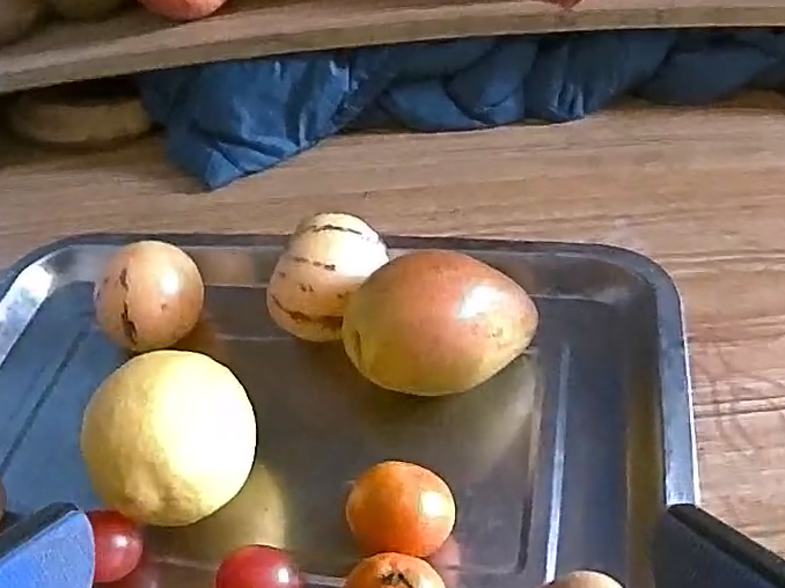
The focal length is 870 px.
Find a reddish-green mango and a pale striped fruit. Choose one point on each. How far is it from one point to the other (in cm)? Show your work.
Reddish-green mango: at (439, 323), depth ≈ 28.8 cm
Pale striped fruit: at (325, 277), depth ≈ 31.6 cm
Difference across the image ≈ 4.3 cm
Depth difference = 31.6 - 28.8 = 2.8 cm
Distance = √(difference across the image² + depth difference²) = √(4.3² + 2.8²) = 5.1 cm
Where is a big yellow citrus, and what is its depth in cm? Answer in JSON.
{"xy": [169, 439], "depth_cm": 25.2}
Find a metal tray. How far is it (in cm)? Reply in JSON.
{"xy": [670, 387], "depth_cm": 28.6}
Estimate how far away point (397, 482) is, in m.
0.255
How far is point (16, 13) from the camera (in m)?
0.476
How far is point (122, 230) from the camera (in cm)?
43.2
